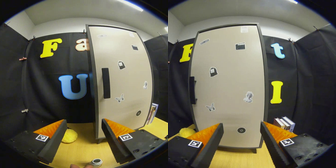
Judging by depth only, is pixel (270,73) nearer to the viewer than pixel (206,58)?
No
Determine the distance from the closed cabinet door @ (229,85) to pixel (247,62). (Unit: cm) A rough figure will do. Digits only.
12
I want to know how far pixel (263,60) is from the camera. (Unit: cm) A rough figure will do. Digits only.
29
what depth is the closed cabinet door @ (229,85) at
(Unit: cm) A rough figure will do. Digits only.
28
